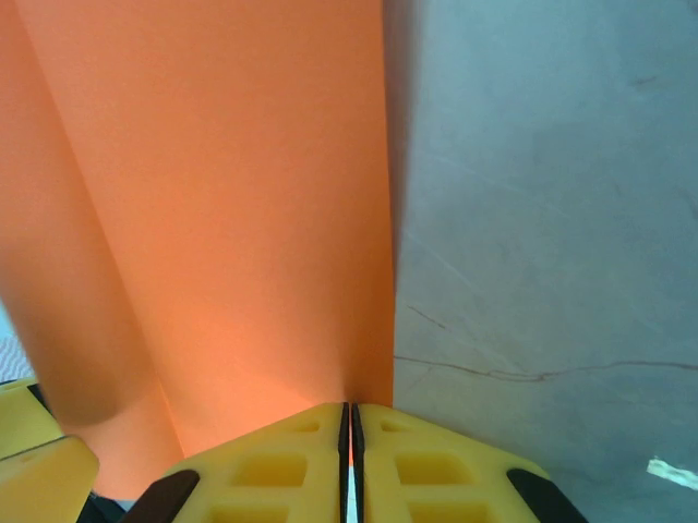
### Between the spot at column 49, row 471 and the spot at column 416, row 278, what's the distance?
A) 134 millimeters
B) 81 millimeters
A)

### How do the spot at column 206, row 199 and the spot at column 151, row 272 compare, which is closer to the camera?
A) the spot at column 151, row 272
B) the spot at column 206, row 199
B)

### What's the distance from my viewpoint to the spot at column 322, row 97?
A) 64 millimeters
B) 114 millimeters
C) 36 millimeters
A)

### So which is further, the spot at column 49, row 471 or the spot at column 387, row 229?
A) the spot at column 387, row 229
B) the spot at column 49, row 471
B)

### Estimate the camera's range to the spot at column 416, row 278.
A) 67 millimeters
B) 32 millimeters
C) 46 millimeters
D) 22 millimeters
A)

### From where this photo was taken, how far away is the spot at column 562, row 335?
A) 117 millimeters
B) 57 millimeters
B)

